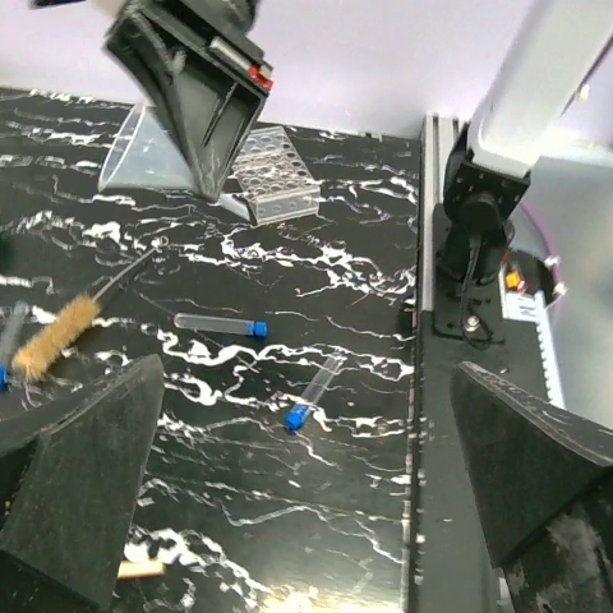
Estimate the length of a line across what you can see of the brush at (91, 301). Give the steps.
Actual span ≈ 15.6 cm
Endpoints: (20, 373), (130, 263)
Apparent span = √((130 − 20)² + (373 − 263)²) = 156 px
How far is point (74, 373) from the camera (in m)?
0.440
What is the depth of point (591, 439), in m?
0.090
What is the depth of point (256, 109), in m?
0.350
